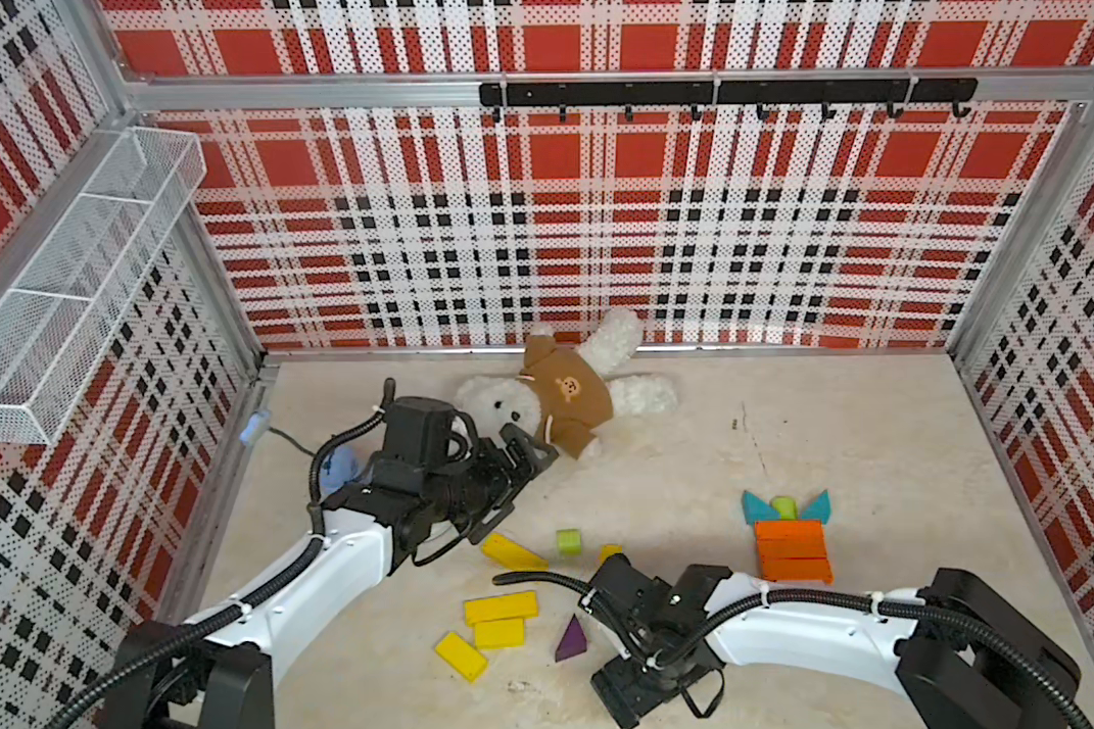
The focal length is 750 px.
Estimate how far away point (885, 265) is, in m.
1.16
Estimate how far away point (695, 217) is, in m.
1.10
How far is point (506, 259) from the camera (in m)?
1.15
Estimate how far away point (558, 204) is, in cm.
107.7
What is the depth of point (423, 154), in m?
1.00
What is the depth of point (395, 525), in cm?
62.7
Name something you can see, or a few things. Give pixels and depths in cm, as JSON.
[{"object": "teal triangle block", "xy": [755, 511], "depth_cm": 102.5}, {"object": "yellow small block", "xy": [463, 657], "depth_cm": 90.6}, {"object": "yellow long block", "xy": [511, 606], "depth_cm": 95.0}, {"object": "white wire mesh basket", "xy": [20, 382], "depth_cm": 69.3}, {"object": "yellow short block", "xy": [490, 634], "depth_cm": 91.5}]
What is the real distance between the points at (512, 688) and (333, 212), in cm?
70.2
